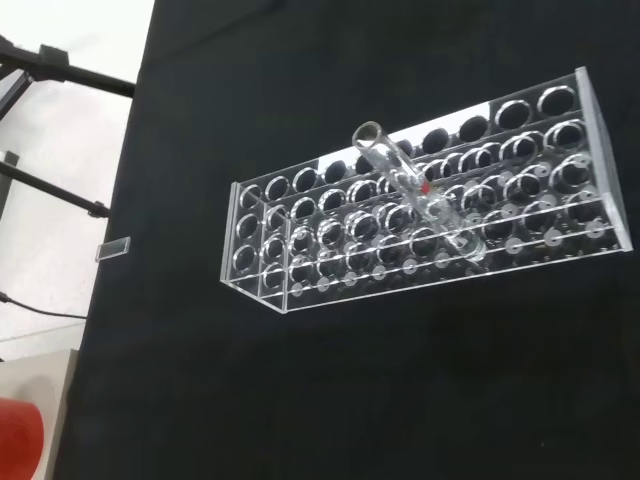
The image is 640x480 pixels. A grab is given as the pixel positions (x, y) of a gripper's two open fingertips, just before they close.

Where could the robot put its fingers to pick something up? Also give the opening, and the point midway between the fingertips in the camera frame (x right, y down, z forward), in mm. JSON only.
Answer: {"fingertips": [[375, 195], [416, 125]], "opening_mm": 42, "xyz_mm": [38, -42, 316]}

